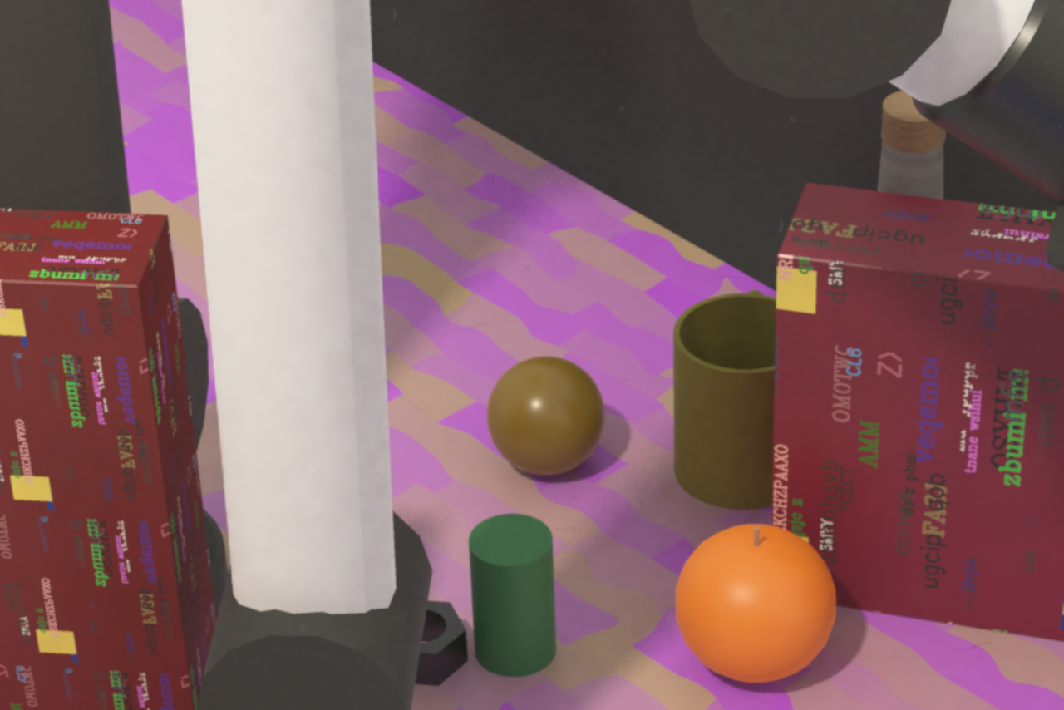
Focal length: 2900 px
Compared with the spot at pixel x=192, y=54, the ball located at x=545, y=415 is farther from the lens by 0.4 meters.
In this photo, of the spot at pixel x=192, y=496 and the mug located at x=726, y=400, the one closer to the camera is the spot at pixel x=192, y=496.
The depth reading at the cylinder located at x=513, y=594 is 1.4 meters.
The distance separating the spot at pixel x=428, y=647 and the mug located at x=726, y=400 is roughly 0.2 meters.
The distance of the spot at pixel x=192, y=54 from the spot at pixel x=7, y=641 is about 0.3 meters.
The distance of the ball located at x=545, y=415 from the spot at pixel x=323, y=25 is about 0.5 meters.
